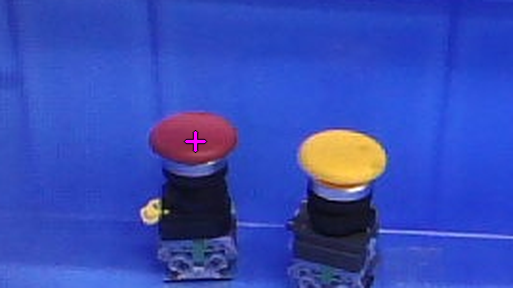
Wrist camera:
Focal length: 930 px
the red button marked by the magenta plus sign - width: 3.8 cm
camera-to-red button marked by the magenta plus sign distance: 40.5 cm
